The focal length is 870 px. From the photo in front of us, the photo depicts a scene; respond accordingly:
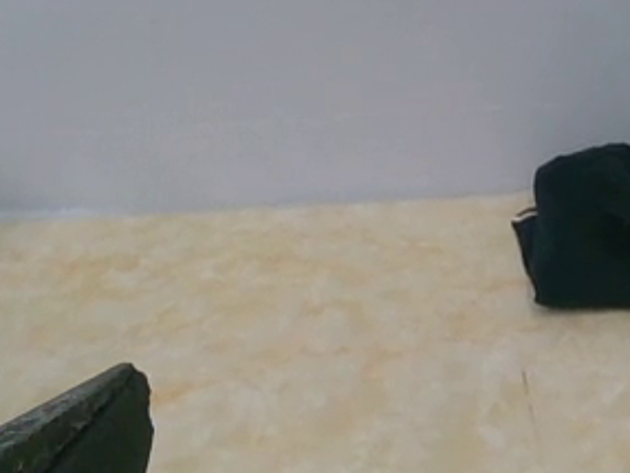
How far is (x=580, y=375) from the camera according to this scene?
56.5cm

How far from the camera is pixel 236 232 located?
31.96 inches

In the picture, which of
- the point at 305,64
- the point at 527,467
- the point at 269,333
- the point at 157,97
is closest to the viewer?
the point at 527,467

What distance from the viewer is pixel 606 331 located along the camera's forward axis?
594 mm

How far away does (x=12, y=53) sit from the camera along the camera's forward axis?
81.6 centimetres

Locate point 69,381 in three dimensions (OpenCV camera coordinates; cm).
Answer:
(-18.4, 11.1, 68.1)

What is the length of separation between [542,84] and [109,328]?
1.347 ft

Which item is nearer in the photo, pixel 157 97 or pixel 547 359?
pixel 547 359

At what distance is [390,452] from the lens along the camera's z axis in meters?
0.549

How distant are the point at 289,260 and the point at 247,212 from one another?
103 millimetres

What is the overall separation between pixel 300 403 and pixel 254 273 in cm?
17.3

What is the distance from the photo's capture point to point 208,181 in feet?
2.776

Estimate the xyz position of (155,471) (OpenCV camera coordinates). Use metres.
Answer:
(-0.104, 0.156, 0.582)

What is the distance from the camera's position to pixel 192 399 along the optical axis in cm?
63.5

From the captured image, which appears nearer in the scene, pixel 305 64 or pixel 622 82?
pixel 622 82

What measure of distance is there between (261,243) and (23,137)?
0.857ft

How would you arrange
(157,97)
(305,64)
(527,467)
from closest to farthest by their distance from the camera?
(527,467), (305,64), (157,97)

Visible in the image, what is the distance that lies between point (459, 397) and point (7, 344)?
385 millimetres

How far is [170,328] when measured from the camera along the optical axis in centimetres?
71.0

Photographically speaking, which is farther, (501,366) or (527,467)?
(501,366)

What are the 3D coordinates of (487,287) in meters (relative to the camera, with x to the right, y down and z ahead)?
(0.136, 0.040, 0.667)

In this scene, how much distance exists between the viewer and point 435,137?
76.3 cm

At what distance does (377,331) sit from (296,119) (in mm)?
230
